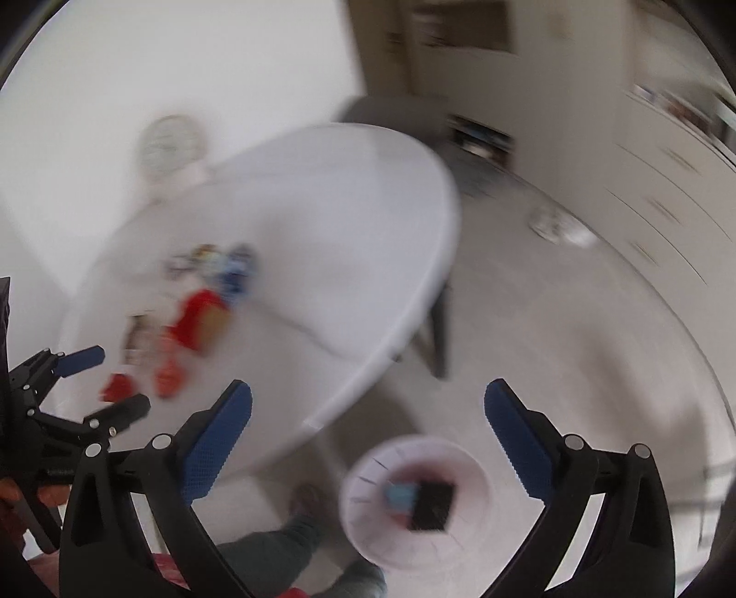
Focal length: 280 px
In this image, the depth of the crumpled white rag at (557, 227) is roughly 1355 mm.
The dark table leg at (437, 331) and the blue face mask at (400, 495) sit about 444 mm from each other.
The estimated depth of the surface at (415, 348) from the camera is 1144 mm.
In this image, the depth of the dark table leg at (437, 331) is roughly 773 mm.
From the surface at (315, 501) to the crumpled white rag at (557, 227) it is 1807 mm.
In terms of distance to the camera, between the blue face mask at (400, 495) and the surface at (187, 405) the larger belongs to the blue face mask at (400, 495).
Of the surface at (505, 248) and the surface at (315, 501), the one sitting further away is the surface at (505, 248).
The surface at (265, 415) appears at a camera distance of 282 mm.
